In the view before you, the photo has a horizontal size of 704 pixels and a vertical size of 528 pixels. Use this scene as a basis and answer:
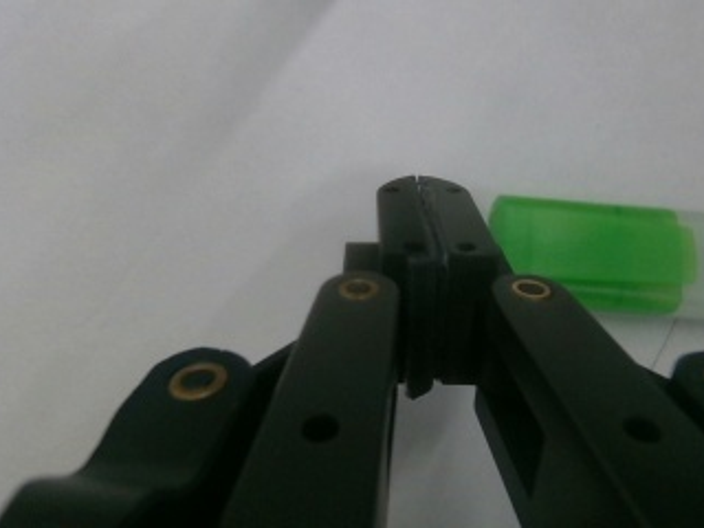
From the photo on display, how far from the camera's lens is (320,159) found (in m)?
0.12

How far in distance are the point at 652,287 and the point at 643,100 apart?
0.183 ft

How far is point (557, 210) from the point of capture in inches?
3.95

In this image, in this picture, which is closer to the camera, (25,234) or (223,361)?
(223,361)

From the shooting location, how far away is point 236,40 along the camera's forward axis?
0.13 metres

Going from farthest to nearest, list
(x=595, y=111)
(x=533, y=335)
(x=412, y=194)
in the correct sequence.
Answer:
(x=595, y=111) → (x=412, y=194) → (x=533, y=335)

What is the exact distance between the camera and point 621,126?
119 mm

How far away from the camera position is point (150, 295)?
114 mm

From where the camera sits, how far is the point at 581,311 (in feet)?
0.23

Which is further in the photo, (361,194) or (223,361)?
(361,194)

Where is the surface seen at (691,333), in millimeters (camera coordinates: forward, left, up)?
(107, -81, -16)

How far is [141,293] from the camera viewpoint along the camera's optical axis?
114mm

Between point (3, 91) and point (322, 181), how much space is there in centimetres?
8.5

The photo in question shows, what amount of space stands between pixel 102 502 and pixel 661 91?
146mm

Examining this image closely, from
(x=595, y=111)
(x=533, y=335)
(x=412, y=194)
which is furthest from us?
(x=595, y=111)

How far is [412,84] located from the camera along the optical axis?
12.4 centimetres

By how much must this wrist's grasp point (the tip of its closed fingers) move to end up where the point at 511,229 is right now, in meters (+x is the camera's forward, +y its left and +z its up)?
(-0.006, -0.022, 0.003)

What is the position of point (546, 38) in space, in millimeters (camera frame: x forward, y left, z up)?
(126, -53, 61)

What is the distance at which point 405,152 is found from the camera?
0.393 feet

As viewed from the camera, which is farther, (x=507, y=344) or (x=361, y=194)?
(x=361, y=194)

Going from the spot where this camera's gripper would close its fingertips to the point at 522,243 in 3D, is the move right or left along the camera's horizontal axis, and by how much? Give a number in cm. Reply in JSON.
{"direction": "right", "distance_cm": 2.4}

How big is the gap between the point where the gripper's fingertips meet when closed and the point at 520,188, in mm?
34

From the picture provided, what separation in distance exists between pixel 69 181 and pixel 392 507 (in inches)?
4.25

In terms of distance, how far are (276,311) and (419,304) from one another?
0.136 ft

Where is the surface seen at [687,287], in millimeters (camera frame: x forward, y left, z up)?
(97, -72, -5)

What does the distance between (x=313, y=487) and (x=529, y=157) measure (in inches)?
3.90

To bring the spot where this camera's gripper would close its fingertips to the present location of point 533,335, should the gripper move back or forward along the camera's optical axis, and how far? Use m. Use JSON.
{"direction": "back", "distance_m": 0.040}
